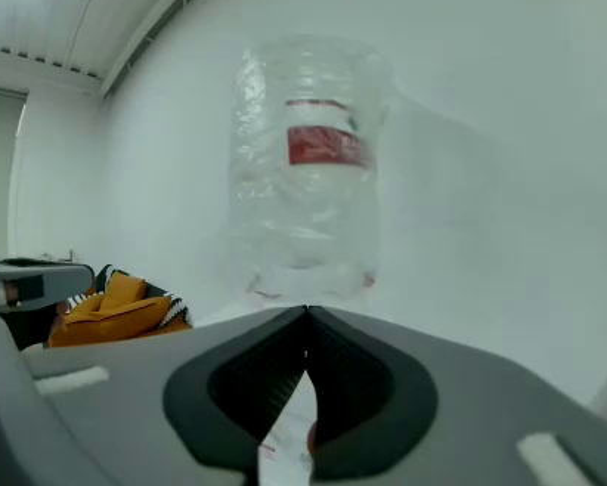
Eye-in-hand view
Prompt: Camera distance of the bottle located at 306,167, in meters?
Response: 0.302 m

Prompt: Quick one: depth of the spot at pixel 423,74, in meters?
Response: 0.420 m

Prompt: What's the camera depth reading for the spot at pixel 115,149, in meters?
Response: 1.741 m

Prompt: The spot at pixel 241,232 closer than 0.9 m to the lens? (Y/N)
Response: Y

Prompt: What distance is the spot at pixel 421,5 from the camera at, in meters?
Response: 0.368 m

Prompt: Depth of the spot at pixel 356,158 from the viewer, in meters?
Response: 0.321 m

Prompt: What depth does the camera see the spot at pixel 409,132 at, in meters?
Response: 0.466 m

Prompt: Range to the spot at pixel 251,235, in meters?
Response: 0.365 m

